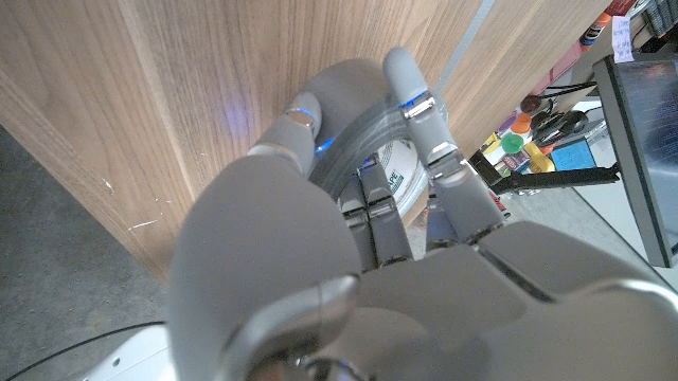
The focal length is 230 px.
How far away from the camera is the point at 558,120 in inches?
37.61

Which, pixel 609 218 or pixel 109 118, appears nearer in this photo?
pixel 109 118

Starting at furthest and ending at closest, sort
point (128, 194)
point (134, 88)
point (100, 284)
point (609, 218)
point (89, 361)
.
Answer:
point (609, 218) > point (100, 284) > point (89, 361) > point (128, 194) > point (134, 88)

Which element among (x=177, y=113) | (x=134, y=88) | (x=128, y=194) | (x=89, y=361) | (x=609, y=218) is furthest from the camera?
(x=609, y=218)

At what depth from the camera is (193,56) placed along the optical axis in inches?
7.91

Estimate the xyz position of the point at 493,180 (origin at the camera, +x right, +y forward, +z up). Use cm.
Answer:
(40.9, 62.7, 5.4)

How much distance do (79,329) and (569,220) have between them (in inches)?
97.85

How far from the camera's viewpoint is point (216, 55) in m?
0.207

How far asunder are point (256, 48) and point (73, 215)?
1002 millimetres

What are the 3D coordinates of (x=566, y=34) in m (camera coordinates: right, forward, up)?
(0.365, 0.379, 0.250)

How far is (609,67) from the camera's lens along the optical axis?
0.427 metres

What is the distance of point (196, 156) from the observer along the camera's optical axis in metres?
0.279

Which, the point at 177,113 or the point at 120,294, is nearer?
the point at 177,113

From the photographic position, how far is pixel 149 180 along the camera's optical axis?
0.279 metres

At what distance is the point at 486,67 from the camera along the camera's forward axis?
1.193 feet

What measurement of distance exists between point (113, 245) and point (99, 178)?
73.6cm

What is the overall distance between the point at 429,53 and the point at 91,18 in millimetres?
321

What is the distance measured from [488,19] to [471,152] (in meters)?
0.338

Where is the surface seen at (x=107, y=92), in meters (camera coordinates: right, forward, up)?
(-0.195, 0.197, 0.085)

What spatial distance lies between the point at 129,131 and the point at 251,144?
11.5 centimetres

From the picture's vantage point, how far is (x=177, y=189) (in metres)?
0.307

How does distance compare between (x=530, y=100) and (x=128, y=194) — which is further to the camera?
(x=530, y=100)

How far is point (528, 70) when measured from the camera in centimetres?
41.4
